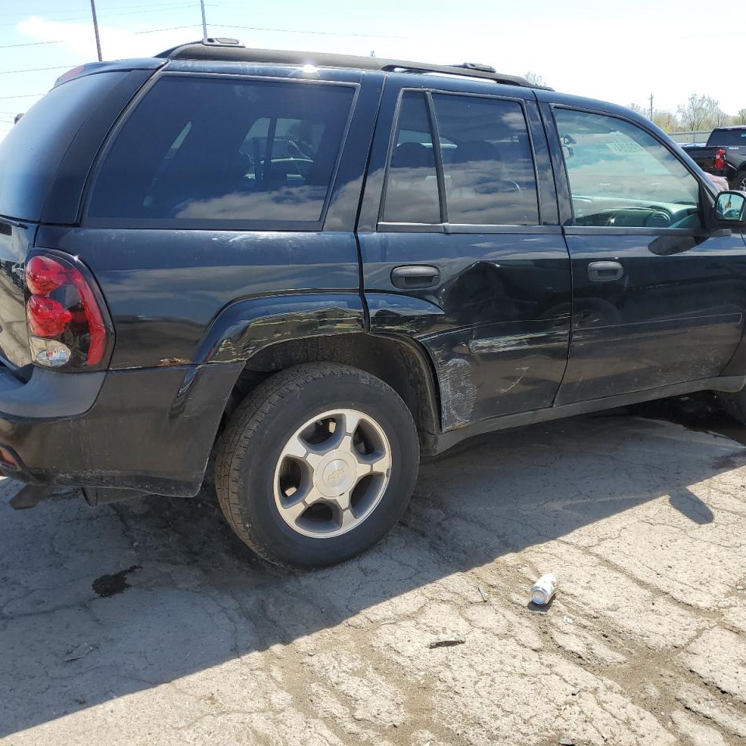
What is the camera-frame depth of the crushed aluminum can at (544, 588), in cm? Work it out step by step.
Opposite edges: (544, 574), (544, 607)
Actual span parallel to the image plane ≈ 12.1 cm
Span in the image = 607 − 574 = 33 px
Focal length ≈ 800 px
Depth = focal length × actual span / span in the image = 800 × 12.1 / 33 = 293.3 cm
